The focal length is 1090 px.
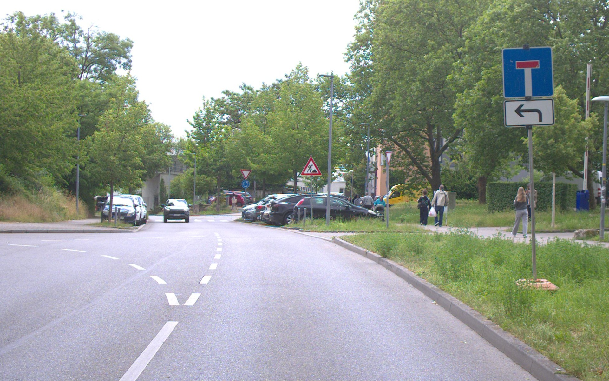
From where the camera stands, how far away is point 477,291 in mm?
13229

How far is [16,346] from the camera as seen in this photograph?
384 inches

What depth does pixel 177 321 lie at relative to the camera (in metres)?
11.5

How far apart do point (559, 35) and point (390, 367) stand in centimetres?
4611

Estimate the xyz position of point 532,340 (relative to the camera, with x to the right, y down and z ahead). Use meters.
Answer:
(1.99, 1.32, 9.38)

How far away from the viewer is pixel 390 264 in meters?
20.1

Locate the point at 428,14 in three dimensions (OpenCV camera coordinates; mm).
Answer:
(8046, -10939, 69724)

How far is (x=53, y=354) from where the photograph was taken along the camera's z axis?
9422 mm

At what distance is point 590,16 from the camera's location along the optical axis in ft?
167

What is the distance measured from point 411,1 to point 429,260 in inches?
2125

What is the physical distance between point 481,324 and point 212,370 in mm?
3520

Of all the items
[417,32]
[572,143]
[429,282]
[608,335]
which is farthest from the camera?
[417,32]

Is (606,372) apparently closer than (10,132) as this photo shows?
Yes

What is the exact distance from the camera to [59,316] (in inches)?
468

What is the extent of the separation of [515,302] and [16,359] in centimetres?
470

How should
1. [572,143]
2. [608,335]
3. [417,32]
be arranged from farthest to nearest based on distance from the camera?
[417,32] → [572,143] → [608,335]

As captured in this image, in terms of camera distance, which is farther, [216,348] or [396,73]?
[396,73]

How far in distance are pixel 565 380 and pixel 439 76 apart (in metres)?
60.1

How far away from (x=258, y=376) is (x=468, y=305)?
455cm

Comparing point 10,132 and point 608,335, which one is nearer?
point 608,335

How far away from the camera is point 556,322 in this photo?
1023 cm

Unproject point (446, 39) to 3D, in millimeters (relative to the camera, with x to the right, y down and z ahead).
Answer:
(9079, -9259, 68741)

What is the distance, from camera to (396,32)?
70557 millimetres
